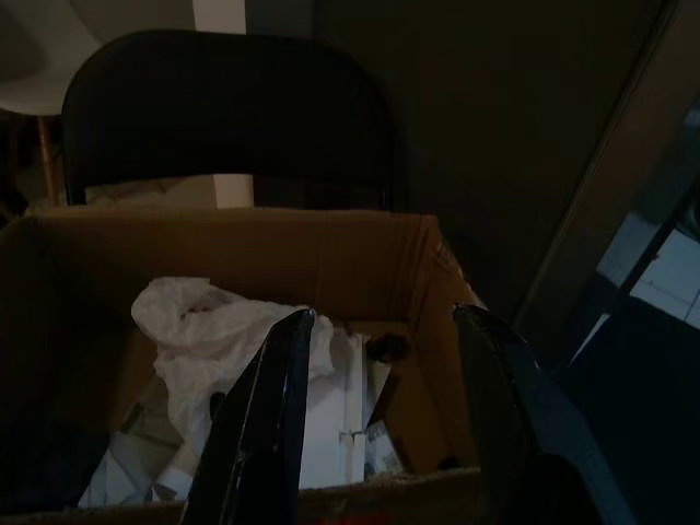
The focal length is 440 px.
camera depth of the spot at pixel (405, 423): 46.9 cm
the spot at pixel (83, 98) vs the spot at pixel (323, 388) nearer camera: the spot at pixel (323, 388)
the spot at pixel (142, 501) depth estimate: 34.9 cm
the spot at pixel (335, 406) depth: 41.8 cm
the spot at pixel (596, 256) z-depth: 58.9 cm
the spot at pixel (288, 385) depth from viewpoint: 7.8 cm
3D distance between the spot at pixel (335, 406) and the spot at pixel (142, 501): 17.3 cm
